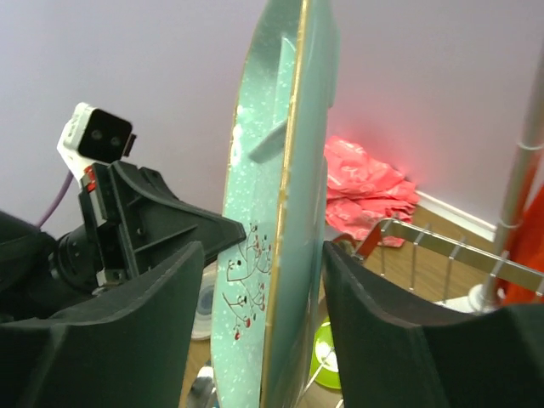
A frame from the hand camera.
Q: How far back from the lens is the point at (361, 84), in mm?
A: 706
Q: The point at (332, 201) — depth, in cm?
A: 79.9
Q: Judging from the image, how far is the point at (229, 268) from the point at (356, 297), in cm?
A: 15.0
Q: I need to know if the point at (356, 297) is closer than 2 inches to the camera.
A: no
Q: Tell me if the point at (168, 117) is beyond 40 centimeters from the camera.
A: yes
